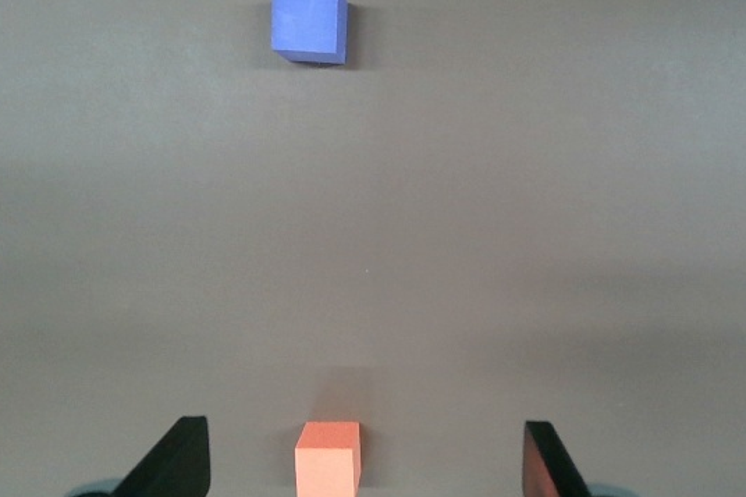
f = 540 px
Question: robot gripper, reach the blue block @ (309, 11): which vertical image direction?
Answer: up

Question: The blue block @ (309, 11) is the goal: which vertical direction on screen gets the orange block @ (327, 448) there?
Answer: up

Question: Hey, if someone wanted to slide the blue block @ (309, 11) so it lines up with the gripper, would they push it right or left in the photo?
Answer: right

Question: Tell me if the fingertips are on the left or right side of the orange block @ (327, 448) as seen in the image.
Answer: right

